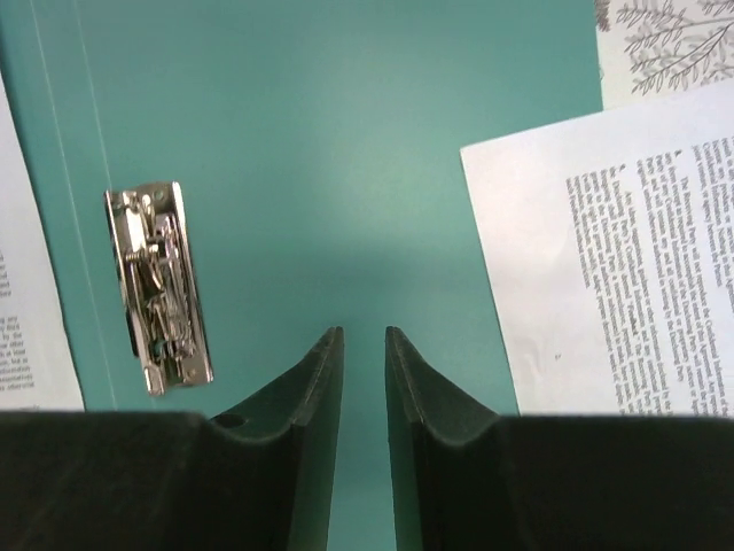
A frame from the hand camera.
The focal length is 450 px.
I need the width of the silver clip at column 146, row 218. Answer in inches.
Around 1.5 in
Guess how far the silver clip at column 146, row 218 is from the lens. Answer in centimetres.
Around 21.5 cm
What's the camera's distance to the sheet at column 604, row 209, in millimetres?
Around 208 mm
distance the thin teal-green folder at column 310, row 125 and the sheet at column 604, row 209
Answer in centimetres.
Around 14.2 cm
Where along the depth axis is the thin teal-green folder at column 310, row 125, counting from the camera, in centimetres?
Around 20.9 cm
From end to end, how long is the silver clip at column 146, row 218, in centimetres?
Around 9.8 cm
